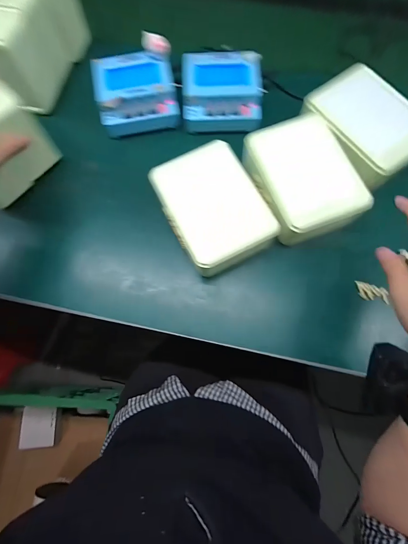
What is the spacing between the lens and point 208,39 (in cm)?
62.5

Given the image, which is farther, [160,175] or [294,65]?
[294,65]

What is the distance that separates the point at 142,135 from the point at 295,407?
502 mm

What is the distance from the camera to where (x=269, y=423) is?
0.40 metres

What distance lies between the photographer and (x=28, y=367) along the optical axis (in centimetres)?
95.1

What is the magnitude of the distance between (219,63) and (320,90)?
14.7cm

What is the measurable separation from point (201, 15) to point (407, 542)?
2.889ft

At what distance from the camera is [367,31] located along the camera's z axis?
1.496 ft

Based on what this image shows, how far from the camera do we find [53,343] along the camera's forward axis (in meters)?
1.01

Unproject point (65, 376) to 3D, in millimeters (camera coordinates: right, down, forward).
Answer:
(-521, 393, 1038)

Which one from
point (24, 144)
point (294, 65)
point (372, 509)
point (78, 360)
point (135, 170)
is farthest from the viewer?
point (78, 360)

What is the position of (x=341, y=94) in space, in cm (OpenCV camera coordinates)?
(18.9, -24.3, 37.9)

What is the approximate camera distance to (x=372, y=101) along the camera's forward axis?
365mm

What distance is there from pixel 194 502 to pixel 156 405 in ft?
0.77

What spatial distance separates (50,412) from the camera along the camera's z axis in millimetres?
791

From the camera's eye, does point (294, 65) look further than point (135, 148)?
Yes

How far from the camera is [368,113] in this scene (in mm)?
366

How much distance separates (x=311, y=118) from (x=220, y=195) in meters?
0.16

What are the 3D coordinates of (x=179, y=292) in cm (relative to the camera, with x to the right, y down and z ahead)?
(-3.1, 2.6, 34.7)

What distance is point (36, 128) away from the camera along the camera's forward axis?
34.9cm

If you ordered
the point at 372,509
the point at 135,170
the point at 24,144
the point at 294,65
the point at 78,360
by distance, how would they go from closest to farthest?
1. the point at 372,509
2. the point at 24,144
3. the point at 135,170
4. the point at 294,65
5. the point at 78,360

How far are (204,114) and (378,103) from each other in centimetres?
22.9
